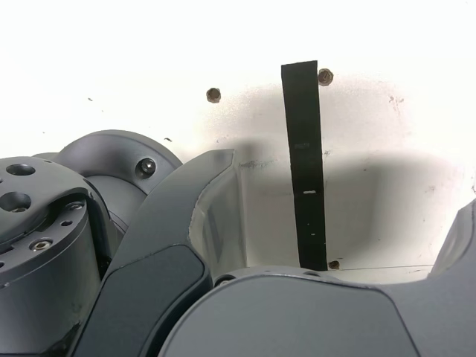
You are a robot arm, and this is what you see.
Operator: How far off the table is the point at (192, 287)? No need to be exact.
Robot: 0.13 m
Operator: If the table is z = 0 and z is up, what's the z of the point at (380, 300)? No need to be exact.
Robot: 0.13 m
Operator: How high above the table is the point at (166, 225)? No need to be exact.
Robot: 0.11 m
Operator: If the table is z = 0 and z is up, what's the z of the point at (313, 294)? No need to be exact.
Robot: 0.13 m
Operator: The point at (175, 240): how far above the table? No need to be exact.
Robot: 0.11 m
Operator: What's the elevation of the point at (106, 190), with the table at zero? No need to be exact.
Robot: 0.03 m
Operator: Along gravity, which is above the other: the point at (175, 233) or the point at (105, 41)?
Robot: the point at (175, 233)
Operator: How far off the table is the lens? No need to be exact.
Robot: 0.18 m
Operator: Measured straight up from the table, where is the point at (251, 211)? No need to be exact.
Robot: 0.00 m
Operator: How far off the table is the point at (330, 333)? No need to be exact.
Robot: 0.14 m
